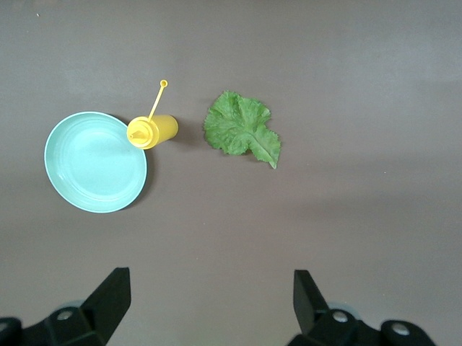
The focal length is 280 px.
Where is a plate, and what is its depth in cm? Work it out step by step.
Pixel: (97, 169)
Edges: (65, 118), (123, 207)
Size in pixels = sqrt((123 - 65)**2 + (207 - 118)**2) = 106 px
True size ~ 19.9 cm
Depth = focal length * true size / size in pixels = 280 * 19.9 / 106 = 52.6 cm
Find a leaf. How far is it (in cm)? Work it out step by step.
Pixel: (234, 127)
Edges: (207, 115), (278, 137)
Size in pixels = sqrt((278 - 207)**2 + (137 - 115)**2) = 74 px
True size ~ 14.2 cm
Depth = focal length * true size / size in pixels = 280 * 14.2 / 74 = 53.7 cm
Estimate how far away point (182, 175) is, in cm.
56.4
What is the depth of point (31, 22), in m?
0.506
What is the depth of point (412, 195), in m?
0.563
